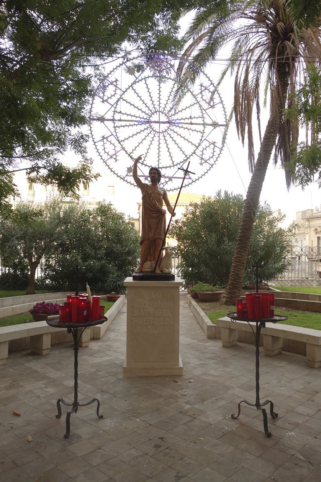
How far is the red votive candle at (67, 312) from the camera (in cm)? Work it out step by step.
Endpoints: (67, 301), (67, 321)
True size ≈ 23.1 cm
Size in the image = 321 − 301 = 20 px
Focal length ≈ 330 px
Distance = focal length × true size / size in the image = 330 × 23.1 / 20 = 381.2 cm
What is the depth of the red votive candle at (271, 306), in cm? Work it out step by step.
Endpoints: (271, 293), (271, 317)
True size ≈ 26.9 cm
Size in the image = 317 − 293 = 24 px
Distance = focal length × true size / size in the image = 330 × 26.9 / 24 = 369.9 cm
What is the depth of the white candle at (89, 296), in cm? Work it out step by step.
Endpoints: (86, 282), (91, 307)
True size ≈ 29.6 cm
Size in the image = √((91 − 86)² + (307 − 282)²) = 25 px
Distance = focal length × true size / size in the image = 330 × 29.6 / 25 = 390.7 cm
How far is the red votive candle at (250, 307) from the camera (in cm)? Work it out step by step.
Endpoints: (249, 292), (250, 318)
True size ≈ 28.5 cm
Size in the image = √((250 − 249)² + (318 − 292)²) = 26 px
Distance = focal length × true size / size in the image = 330 × 28.5 / 26 = 361.7 cm
